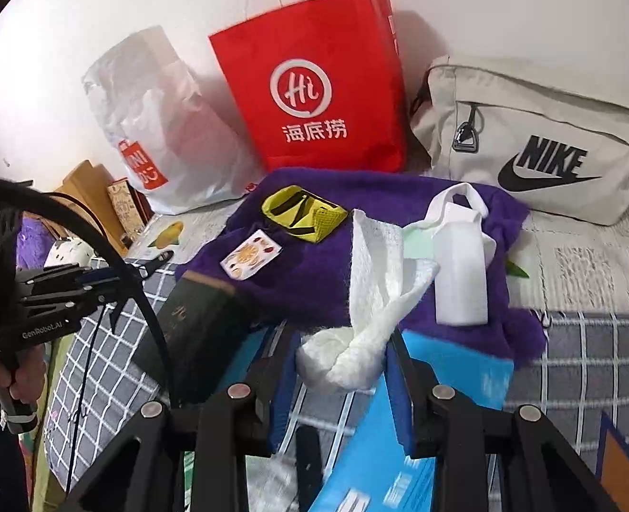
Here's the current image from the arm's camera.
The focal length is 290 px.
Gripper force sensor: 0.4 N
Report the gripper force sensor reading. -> 0.4 N
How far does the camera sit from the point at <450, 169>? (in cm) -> 32.9
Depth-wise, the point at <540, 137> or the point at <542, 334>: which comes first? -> point at <542, 334>
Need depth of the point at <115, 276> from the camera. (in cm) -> 19.9
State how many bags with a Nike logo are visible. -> One
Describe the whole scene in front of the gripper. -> A black gripper holds a twisted white cloth above a purple cloth and a grid-patterned surface. A yellow and black item, a card, a dark box and a blue package lie around it. A white plastic bag, a red bag and a pale Nike bag stand against the wall at the back, and another black gripper tool held by a hand is at the left.
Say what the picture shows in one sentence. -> A black two-jawed gripper is holding a white cloth over a cluttered surface with a purple cloth and several bags behind it.
